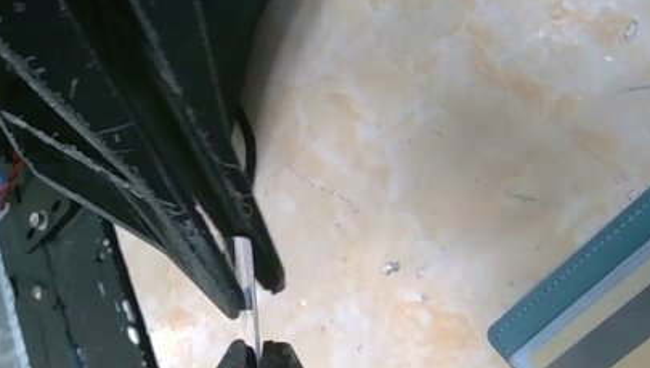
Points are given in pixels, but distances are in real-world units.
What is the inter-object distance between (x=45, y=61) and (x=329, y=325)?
21.1 cm

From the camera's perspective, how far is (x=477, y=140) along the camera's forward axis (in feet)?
0.944

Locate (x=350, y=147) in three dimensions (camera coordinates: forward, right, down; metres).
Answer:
(0.326, 0.011, -0.016)

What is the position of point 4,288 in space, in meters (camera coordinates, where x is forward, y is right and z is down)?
(0.495, -0.238, 0.077)

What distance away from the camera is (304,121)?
34.5cm

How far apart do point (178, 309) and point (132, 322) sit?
0.138 feet

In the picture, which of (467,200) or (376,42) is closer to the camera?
(467,200)

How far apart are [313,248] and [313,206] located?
2.0 centimetres

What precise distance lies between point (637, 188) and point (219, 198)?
0.158 metres

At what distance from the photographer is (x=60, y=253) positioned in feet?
1.501

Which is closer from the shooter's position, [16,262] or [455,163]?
[455,163]

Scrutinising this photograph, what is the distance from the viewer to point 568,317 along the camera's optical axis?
0.233 meters

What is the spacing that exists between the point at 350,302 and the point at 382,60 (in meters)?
0.110

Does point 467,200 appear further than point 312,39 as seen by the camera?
No

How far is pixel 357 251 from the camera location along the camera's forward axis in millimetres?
316

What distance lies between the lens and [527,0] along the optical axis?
0.930 feet

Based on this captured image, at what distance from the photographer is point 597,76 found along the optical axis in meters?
0.263

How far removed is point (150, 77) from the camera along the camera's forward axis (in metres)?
0.158

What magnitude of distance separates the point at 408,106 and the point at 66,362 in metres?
0.284

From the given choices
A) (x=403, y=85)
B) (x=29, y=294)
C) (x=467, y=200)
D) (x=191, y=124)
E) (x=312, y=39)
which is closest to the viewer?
(x=191, y=124)

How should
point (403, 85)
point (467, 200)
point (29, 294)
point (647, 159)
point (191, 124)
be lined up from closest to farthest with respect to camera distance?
1. point (191, 124)
2. point (647, 159)
3. point (467, 200)
4. point (403, 85)
5. point (29, 294)

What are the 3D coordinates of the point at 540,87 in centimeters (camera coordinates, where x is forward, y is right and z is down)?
(27.5, 8.2, -3.6)

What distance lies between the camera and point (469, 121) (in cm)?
29.2
